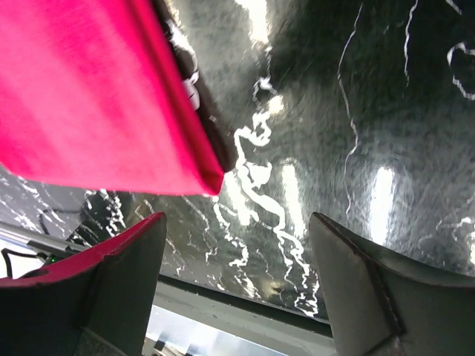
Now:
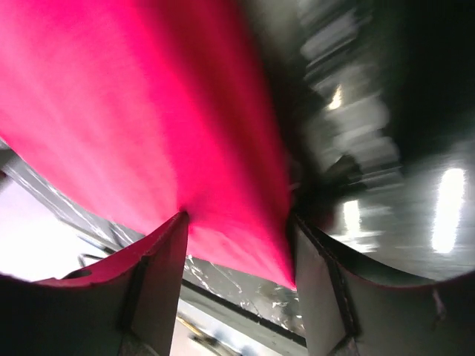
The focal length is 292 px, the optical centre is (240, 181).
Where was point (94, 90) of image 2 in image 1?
out of view
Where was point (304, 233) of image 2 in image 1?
on the gripper
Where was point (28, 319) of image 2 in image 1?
on the gripper
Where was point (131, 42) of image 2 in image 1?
out of view
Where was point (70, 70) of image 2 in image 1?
out of view
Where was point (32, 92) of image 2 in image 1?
out of view
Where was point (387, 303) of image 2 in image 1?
on the gripper
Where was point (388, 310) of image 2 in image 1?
on the gripper
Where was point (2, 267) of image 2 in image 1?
out of view
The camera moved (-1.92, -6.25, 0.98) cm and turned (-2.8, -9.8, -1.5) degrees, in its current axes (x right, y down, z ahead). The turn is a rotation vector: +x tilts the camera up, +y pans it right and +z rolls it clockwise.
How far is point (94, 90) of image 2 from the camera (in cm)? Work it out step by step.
Same point in image 1: out of view, so can't triangulate
Estimated depth ≈ 11.5 cm
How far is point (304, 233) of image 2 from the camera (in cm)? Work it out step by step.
Same point in image 1: it moves with the camera, so can't triangulate
Estimated depth ≈ 11.2 cm
